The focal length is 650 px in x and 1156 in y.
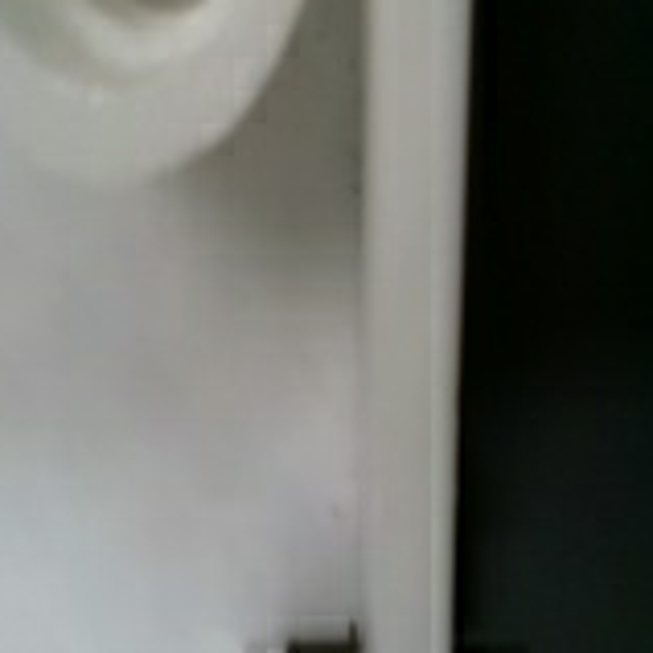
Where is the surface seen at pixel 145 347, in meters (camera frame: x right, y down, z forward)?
(-0.018, 0.001, 0.065)

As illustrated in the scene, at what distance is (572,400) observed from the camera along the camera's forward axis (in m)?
0.085

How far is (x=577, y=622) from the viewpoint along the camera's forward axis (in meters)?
0.091

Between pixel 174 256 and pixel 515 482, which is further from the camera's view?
pixel 515 482

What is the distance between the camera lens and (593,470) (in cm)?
8.7

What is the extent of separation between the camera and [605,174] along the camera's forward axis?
0.080 m

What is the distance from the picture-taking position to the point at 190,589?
7.0cm

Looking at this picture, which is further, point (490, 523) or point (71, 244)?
point (490, 523)

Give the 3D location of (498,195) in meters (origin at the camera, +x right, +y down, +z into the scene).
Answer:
(0.019, -0.008, 0.070)

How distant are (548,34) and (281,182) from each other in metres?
0.036

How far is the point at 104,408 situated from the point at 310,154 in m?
0.026

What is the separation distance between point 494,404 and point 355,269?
29 mm

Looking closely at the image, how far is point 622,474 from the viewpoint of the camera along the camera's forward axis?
0.087 meters

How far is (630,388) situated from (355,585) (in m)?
0.042

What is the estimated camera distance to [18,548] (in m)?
0.069

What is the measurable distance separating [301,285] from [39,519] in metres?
0.031

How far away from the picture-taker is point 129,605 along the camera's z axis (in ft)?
0.231

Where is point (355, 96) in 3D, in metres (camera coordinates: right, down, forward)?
(0.003, -0.012, 0.062)

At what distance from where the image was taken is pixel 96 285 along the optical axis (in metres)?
0.064

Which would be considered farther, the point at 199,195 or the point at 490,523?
the point at 490,523
